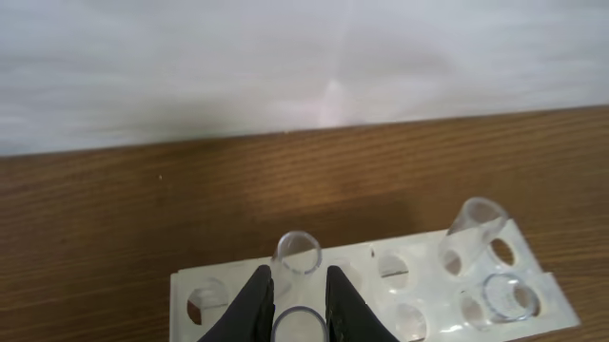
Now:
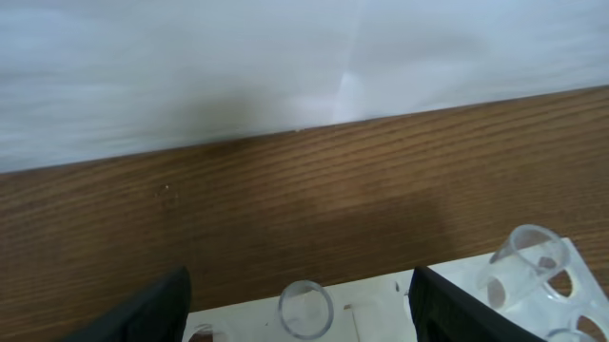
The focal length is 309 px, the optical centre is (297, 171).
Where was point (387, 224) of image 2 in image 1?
[365, 219]
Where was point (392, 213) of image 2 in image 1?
[369, 209]
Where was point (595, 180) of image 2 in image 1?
[544, 188]
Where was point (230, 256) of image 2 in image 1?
[219, 242]
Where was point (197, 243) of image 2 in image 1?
[188, 230]
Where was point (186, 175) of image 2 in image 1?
[180, 167]
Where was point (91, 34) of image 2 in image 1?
[107, 28]
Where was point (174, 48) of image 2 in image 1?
[181, 47]
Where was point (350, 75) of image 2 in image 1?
[336, 83]
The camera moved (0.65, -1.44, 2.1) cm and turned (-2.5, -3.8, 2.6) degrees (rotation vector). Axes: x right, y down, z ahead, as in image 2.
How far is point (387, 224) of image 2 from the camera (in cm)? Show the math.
In image 1: (365, 219)
Lens distortion: small
Without the rotation = (365, 219) rotated by (2.5, 3.8, -2.6) degrees = (388, 202)
Shift in y = 202 - 224 = -22 px
Pixels from centre = 202 - 171 = 31 px
Depth = (focal length * move down - pixels from centre * move ahead) / shift = (309 * (-1.44) - 31 * 2.1) / (-22) = (-444.96 - 65.1) / (-22) = -510.06 / (-22) = 23.2 cm
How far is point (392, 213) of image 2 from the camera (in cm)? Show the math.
In image 1: (369, 209)
Lens distortion: small
Without the rotation = (369, 209) rotated by (2.5, 3.8, -2.6) degrees = (392, 192)
Shift in y = 192 - 213 = -21 px
Pixels from centre = 192 - 171 = 21 px
Depth = (focal length * move down - pixels from centre * move ahead) / shift = (309 * (-1.44) - 21 * 2.1) / (-21) = (-444.96 - 44.1) / (-21) = -489.06 / (-21) = 23.3 cm
